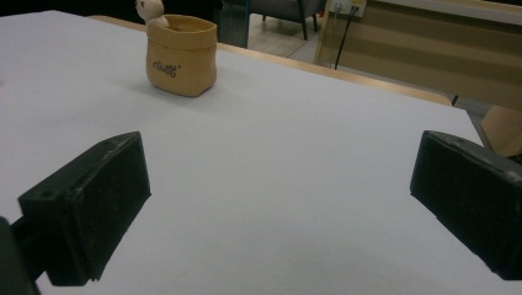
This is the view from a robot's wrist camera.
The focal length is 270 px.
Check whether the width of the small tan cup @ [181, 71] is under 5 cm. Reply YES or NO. NO
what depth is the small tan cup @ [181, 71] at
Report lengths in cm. 30.5
